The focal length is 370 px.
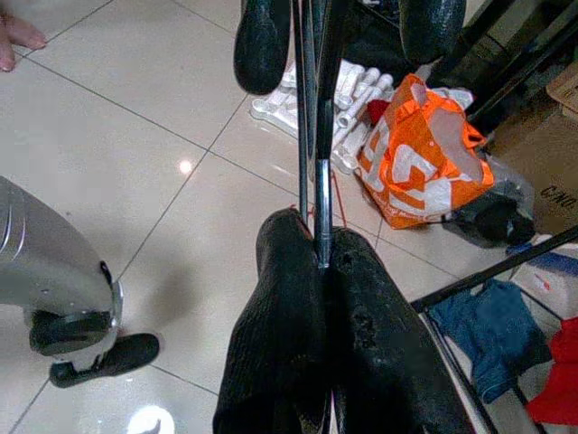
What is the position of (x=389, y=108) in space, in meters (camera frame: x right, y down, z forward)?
(0.301, -0.305, 1.068)

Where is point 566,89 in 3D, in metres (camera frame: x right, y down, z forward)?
(0.755, -0.331, 0.979)

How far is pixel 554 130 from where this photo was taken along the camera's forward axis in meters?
1.020

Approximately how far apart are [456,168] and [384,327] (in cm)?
90.9

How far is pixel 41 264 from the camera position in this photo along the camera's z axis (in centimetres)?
32.3

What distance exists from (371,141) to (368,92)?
0.895ft

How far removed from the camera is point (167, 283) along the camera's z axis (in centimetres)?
84.3

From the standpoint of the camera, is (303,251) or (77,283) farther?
(77,283)

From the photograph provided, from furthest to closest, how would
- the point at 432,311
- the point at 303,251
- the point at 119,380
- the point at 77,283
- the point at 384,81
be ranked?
the point at 384,81 → the point at 432,311 → the point at 119,380 → the point at 77,283 → the point at 303,251

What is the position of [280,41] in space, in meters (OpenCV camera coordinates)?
(-0.002, -0.049, 0.103)

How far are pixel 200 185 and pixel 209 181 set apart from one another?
0.028 m

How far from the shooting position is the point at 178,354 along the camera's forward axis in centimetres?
76.9

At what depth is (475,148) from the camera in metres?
0.945

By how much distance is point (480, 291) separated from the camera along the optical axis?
1063mm

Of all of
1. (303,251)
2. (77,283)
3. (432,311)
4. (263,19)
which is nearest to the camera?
(303,251)

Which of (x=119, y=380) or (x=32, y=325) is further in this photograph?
(x=119, y=380)

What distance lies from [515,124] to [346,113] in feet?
1.691

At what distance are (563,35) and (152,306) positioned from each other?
1184 millimetres

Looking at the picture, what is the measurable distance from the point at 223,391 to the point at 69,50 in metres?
1.352

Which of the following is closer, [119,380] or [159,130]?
[119,380]

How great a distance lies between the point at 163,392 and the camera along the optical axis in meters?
0.726

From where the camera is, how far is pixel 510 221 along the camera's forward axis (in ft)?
3.672

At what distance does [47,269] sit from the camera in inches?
13.13
